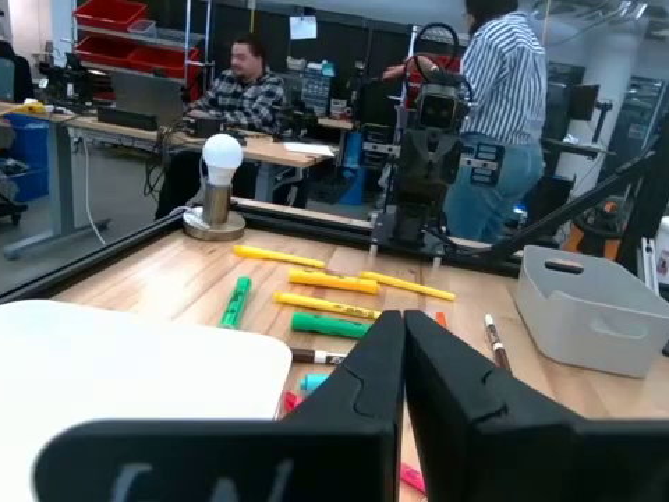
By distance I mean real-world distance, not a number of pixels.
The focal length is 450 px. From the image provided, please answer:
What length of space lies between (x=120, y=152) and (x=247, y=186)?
9.077 feet

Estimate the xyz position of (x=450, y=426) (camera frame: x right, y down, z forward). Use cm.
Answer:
(1.7, 2.6, 6.6)

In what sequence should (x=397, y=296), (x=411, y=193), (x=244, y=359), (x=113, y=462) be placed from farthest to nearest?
(x=411, y=193), (x=397, y=296), (x=244, y=359), (x=113, y=462)

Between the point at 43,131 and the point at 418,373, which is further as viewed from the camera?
the point at 43,131

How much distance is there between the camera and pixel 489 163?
58.5cm

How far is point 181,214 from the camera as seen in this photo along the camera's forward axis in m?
0.752

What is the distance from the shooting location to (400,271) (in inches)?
27.73

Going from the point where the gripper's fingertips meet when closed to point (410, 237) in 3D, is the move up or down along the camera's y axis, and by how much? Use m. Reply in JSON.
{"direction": "up", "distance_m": 0.043}

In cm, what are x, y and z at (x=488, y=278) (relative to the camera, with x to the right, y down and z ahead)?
(25.7, 4.5, 73.5)

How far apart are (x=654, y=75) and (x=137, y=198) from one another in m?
4.485

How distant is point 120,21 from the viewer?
3.995 metres

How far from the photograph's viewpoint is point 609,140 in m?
4.019

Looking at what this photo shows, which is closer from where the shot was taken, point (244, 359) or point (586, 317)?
point (244, 359)

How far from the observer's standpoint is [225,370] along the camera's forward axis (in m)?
0.311

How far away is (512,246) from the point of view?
0.747 meters

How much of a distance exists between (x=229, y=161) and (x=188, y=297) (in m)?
0.252

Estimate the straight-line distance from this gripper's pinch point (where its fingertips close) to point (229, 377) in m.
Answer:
0.229

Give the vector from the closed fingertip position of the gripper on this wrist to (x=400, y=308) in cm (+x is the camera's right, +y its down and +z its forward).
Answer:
(6.9, 5.4, 47.0)

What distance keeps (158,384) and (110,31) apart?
446.5 centimetres

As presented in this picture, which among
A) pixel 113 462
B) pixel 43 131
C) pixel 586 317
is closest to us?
pixel 113 462

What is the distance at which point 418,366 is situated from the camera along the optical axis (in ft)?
0.273

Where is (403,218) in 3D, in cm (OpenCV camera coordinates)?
(11.7, -5.5, 75.7)

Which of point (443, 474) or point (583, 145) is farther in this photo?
point (583, 145)

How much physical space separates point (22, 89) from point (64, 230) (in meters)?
0.856

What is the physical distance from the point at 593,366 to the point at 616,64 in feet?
14.329

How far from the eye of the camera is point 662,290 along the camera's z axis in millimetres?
743

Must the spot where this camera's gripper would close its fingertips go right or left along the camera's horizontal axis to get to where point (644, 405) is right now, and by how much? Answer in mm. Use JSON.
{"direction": "right", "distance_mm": 304}
